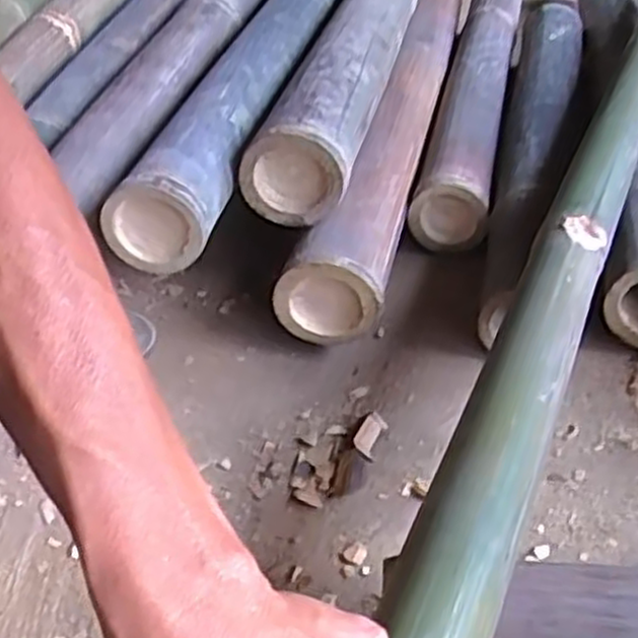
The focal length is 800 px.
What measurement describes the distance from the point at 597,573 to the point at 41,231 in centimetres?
31.5

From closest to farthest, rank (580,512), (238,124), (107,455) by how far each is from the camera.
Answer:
(107,455)
(580,512)
(238,124)

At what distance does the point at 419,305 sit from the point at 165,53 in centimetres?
34.2

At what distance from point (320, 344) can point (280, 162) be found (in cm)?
14.1

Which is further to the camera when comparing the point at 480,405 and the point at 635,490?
the point at 635,490

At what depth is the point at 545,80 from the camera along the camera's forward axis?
2.449 feet

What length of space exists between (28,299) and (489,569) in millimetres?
230

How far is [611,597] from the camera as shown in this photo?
1.279ft

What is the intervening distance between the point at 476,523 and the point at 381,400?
230 millimetres

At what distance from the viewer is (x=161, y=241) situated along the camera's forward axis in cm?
57.8

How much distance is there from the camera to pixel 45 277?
25.4 centimetres

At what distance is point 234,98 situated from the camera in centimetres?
66.7

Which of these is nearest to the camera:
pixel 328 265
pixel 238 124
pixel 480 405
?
pixel 480 405

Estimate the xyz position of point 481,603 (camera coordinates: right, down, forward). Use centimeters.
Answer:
(7.1, 12.4, 34.6)

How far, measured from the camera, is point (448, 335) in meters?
0.64

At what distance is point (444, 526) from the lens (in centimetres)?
37.0

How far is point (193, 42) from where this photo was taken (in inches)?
31.51

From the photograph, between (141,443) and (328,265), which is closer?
(141,443)

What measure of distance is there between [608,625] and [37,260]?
313 mm

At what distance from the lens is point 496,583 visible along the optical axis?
0.36 metres

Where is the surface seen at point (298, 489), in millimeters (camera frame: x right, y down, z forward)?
(-13, 114, 536)

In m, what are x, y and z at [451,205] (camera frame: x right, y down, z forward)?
(0.112, -0.096, 0.675)

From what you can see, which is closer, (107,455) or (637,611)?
(107,455)
